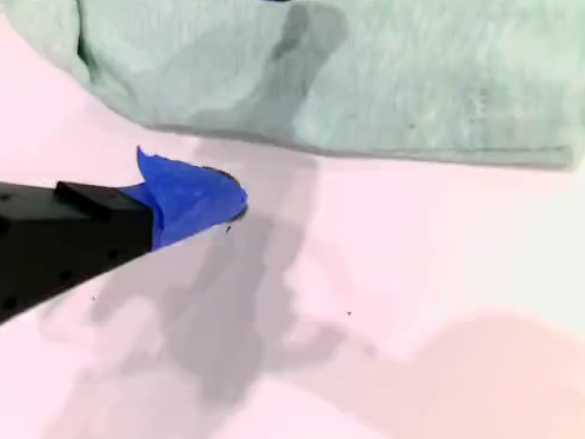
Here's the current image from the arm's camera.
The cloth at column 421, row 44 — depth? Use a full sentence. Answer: Relative to the camera, the cloth at column 421, row 44 sits at a depth of 133 mm.
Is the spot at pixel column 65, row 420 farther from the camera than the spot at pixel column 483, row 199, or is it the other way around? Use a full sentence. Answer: Of the pair the spot at pixel column 65, row 420 and the spot at pixel column 483, row 199, the one farther out is the spot at pixel column 65, row 420.
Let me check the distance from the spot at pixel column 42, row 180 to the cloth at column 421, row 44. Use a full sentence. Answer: Measured in 3D, the distance from the spot at pixel column 42, row 180 to the cloth at column 421, row 44 is 152 mm.
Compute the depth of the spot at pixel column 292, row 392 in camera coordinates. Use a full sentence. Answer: In this image, the depth of the spot at pixel column 292, row 392 is roughly 139 mm.
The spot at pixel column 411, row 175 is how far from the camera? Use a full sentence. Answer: The spot at pixel column 411, row 175 appears at a camera distance of 136 mm.
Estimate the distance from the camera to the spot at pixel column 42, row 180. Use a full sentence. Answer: The photo places the spot at pixel column 42, row 180 at a depth of 201 mm.
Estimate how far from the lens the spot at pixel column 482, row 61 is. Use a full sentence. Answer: Looking through the camera, the spot at pixel column 482, row 61 is about 125 mm away.
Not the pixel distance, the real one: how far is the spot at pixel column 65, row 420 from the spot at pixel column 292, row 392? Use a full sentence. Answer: The direct distance between the spot at pixel column 65, row 420 and the spot at pixel column 292, row 392 works out to 83 mm.
